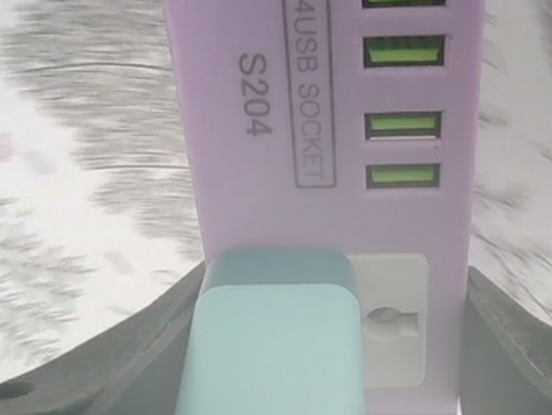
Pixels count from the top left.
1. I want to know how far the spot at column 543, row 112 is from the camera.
0.165 m
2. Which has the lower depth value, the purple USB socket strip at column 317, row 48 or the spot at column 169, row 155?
the purple USB socket strip at column 317, row 48
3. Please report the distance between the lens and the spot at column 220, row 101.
0.104 m
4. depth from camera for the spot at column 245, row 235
0.116 m
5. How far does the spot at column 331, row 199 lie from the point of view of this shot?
0.110 m
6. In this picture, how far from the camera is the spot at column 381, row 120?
0.104 m
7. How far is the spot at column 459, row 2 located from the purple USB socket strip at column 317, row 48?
0.022 m
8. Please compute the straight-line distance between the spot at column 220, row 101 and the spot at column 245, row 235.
0.025 m
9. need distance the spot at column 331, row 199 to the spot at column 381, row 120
0.016 m
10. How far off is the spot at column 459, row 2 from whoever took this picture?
0.092 m
